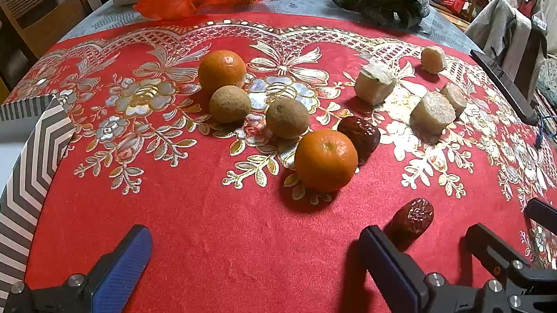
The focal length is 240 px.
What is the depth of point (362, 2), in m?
0.290
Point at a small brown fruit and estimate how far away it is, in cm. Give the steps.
Position in the image: (286, 116)
Edge pixels: (266, 118), (309, 118)
Apparent span = 309 - 266 = 43 px
Physical span ~ 2.5 cm
Distance from the camera = focal length * physical span / apparent span = 240 * 2.5 / 43 = 14.0 cm
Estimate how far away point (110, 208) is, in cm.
11.9
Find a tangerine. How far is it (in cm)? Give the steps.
Position in the image: (325, 158)
Edge pixels: (316, 190), (335, 130)
Apparent span = sqrt((335 - 316)**2 + (190 - 130)**2) = 63 px
Physical span ~ 3.1 cm
Distance from the camera = focal length * physical span / apparent span = 240 * 3.1 / 63 = 11.8 cm
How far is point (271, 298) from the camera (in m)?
0.095
